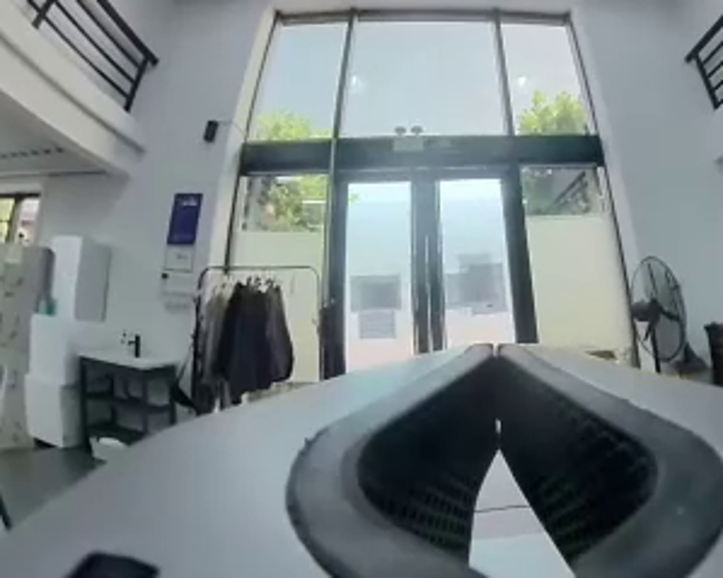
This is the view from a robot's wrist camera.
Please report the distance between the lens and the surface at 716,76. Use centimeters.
The surface at 716,76 lies at roughly 194.2 cm from the camera.
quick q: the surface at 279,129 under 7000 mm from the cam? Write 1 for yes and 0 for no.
1
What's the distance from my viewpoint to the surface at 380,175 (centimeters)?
In this image, the depth of the surface at 380,175 is roughly 310.5 cm.
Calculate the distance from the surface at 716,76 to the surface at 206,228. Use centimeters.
The segment joining the surface at 716,76 and the surface at 206,228 has a length of 492.2 cm.
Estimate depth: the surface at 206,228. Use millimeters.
The surface at 206,228 has a depth from the camera of 3077 mm.
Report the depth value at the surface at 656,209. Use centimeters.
The surface at 656,209 lies at roughly 231.6 cm from the camera.
